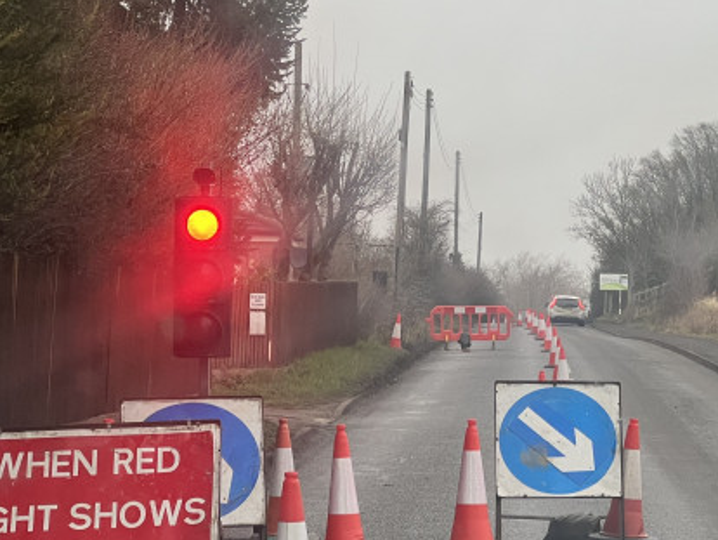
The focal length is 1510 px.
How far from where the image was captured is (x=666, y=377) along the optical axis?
101ft

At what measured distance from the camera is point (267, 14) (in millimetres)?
26200

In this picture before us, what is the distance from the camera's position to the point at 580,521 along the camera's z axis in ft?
35.0

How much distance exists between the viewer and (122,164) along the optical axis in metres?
14.4

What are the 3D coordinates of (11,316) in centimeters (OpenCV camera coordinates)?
(-301, 41, 1334)

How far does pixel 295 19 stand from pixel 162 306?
29.4ft

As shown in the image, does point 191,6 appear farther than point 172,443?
Yes

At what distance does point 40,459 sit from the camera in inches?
272

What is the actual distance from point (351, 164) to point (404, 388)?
10.9m

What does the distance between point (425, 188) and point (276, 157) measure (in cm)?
1976

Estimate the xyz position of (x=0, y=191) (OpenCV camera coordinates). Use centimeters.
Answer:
(-254, -56, 1092)

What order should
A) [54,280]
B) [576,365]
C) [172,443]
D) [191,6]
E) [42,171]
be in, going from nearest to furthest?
[172,443] → [42,171] → [54,280] → [191,6] → [576,365]

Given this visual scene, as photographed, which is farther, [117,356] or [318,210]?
[318,210]

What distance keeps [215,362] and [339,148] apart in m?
11.5

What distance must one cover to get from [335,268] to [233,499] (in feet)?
117

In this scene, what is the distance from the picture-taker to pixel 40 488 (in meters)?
6.88

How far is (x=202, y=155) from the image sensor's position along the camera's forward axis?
16.3 meters

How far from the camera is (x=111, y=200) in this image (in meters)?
15.0

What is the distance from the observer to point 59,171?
507 inches

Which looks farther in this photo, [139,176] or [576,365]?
[576,365]

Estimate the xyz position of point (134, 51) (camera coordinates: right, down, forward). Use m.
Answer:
(-2.26, -2.21, 15.41)

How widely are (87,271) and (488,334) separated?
34.5 metres

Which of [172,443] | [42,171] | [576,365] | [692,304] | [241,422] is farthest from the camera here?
[692,304]
